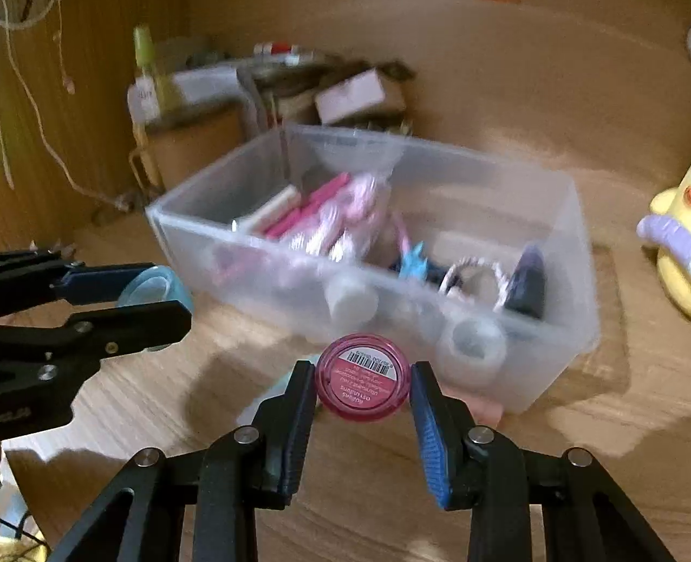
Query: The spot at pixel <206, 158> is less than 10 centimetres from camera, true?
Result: Nope.
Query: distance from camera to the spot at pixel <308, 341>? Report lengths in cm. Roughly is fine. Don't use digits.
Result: Twenty-one centimetres.
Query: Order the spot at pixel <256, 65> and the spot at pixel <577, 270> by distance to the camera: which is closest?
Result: The spot at pixel <577, 270>.
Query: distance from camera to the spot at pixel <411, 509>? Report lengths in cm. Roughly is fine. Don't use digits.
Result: Thirteen centimetres.
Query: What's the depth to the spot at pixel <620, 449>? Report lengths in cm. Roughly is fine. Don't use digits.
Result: Twelve centimetres.
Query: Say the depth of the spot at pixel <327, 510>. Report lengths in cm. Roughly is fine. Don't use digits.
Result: Thirteen centimetres.
